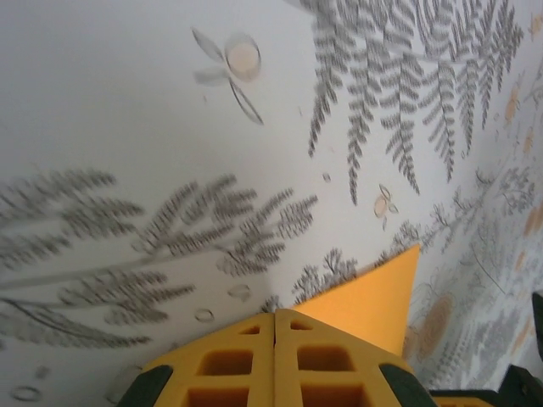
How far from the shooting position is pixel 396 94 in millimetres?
108

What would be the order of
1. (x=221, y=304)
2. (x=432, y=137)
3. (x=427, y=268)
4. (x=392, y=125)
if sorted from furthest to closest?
(x=427, y=268), (x=432, y=137), (x=392, y=125), (x=221, y=304)

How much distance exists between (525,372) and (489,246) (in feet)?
0.251

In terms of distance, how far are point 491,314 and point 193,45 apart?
32.4cm

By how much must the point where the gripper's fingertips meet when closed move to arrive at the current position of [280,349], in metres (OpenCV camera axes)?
(0.001, -0.005, -0.025)

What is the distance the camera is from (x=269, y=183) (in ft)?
0.268

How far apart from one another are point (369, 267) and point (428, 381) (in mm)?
140

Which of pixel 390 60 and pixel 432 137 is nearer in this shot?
pixel 390 60

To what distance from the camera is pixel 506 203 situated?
0.225m

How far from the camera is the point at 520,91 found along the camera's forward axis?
188 millimetres

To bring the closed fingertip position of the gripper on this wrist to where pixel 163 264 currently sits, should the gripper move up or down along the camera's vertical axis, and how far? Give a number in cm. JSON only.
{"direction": "up", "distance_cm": 2.2}

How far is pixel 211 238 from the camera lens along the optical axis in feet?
0.245

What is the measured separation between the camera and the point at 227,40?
0.065m

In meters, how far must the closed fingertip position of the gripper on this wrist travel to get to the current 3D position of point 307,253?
0.023

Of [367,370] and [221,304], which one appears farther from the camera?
[221,304]

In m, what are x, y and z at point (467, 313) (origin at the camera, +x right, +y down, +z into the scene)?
(0.138, 0.076, 0.230)

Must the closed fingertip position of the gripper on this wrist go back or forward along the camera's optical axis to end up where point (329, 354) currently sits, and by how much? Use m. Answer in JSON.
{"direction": "back", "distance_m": 0.022}

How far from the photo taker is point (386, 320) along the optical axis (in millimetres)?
146

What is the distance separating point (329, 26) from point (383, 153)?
0.047 metres

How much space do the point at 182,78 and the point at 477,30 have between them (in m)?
0.133

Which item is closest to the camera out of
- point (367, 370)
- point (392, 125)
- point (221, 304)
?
point (367, 370)

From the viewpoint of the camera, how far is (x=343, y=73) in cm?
8.9

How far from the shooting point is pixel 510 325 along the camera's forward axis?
352mm

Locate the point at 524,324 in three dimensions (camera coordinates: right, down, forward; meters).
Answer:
(0.326, 0.153, 0.420)

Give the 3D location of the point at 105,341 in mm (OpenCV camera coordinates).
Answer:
(-32, 27, 64)

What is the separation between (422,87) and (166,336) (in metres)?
0.113

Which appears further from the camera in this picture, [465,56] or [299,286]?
[465,56]
